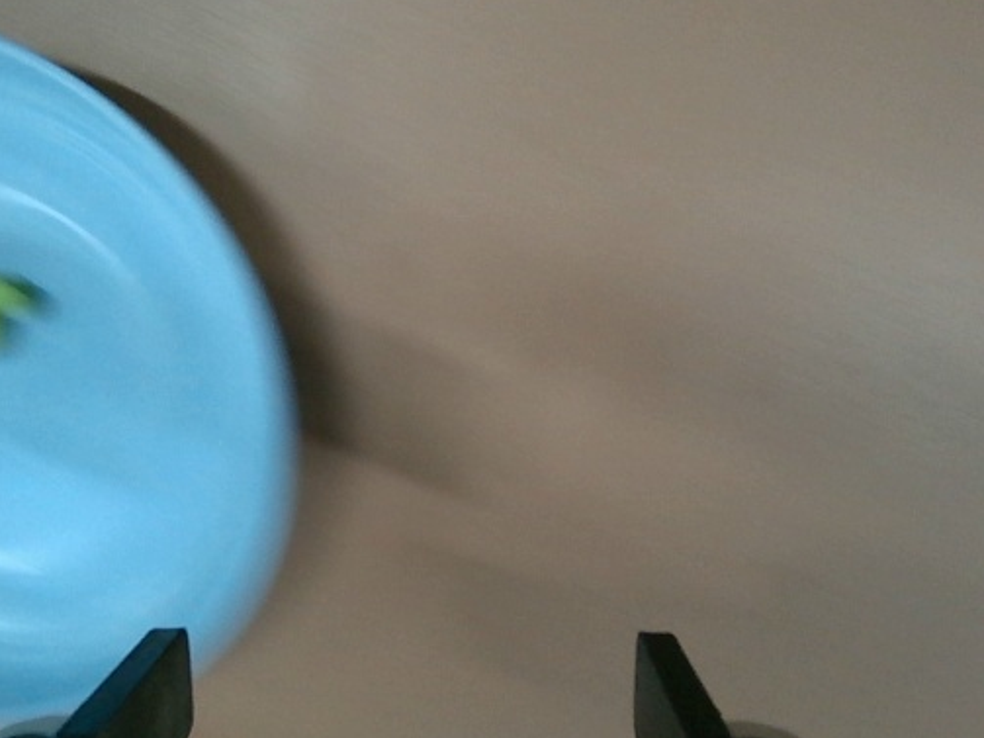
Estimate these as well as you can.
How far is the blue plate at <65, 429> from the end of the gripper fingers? 0.134 m
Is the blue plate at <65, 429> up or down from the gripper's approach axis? up
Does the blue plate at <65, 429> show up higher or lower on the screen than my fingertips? higher
